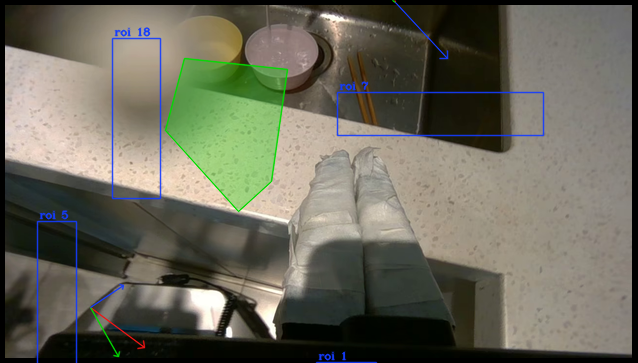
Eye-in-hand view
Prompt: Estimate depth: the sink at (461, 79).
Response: 0.418 metres.

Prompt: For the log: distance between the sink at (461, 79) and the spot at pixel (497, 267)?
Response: 0.291 metres.

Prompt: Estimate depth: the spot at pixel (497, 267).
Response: 0.213 metres.

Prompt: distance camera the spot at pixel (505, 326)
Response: 0.198 metres.

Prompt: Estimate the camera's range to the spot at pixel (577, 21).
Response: 0.319 metres.

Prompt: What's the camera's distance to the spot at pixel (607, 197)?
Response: 0.238 metres.

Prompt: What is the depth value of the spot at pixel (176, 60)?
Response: 0.524 metres.

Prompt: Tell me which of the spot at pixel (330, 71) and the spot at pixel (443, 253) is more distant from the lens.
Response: The spot at pixel (330, 71).

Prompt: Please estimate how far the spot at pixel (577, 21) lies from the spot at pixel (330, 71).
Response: 0.350 metres.

